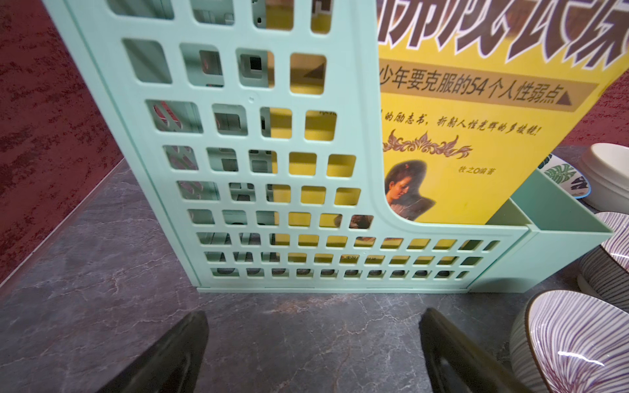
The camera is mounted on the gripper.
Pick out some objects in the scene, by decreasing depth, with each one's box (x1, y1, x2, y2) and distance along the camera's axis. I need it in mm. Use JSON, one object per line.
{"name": "leaf patterned plate", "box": [538, 154, 591, 199], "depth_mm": 292}
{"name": "mint green file holder", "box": [44, 0, 611, 293], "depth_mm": 116}
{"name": "yellow book", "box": [291, 0, 629, 224], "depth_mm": 112}

